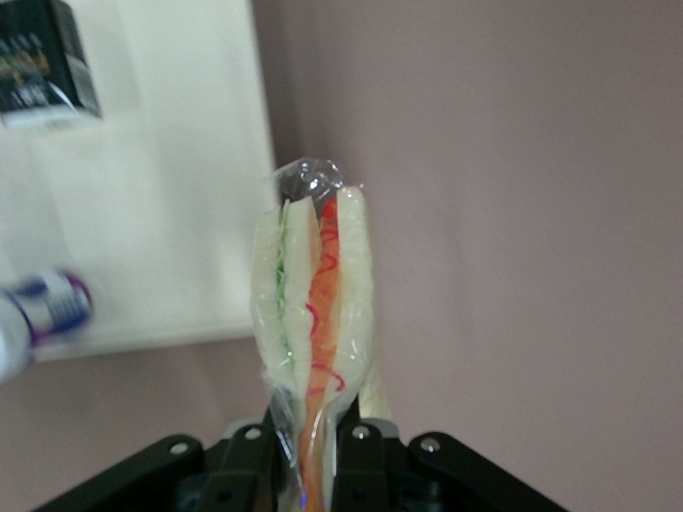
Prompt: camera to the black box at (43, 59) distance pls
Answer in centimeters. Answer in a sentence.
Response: The black box at (43, 59) lies at roughly 24.9 cm from the camera.

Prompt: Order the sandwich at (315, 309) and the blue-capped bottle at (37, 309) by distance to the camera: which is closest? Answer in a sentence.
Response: Looking at the sandwich at (315, 309) and the blue-capped bottle at (37, 309), the camera sits closer to the sandwich.

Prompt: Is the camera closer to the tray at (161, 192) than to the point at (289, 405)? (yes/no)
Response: no

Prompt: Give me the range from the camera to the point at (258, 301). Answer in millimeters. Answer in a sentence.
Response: From the lens, the point at (258, 301) is about 137 mm away.

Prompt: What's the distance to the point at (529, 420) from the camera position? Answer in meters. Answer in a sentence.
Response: The point at (529, 420) appears at a camera distance of 0.321 m.

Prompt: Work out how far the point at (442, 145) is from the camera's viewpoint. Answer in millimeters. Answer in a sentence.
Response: The point at (442, 145) sits 289 mm from the camera.

